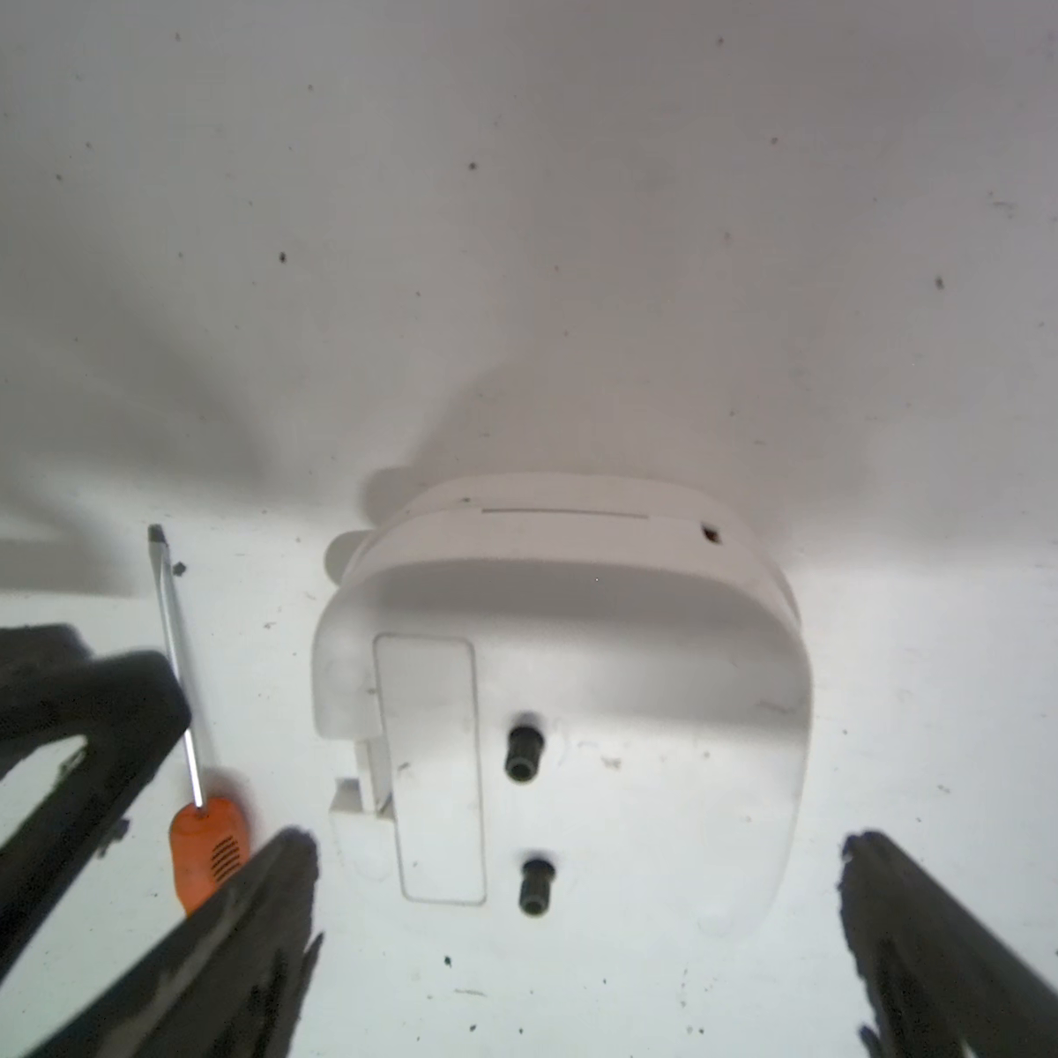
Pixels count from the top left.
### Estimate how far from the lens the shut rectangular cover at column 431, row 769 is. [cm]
11.0 centimetres.

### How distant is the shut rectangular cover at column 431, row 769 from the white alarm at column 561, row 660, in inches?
1.3 inches.

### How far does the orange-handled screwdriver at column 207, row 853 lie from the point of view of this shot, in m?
0.157 metres.

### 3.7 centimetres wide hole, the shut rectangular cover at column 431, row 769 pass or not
Yep.

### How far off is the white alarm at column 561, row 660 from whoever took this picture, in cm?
10.0 centimetres.

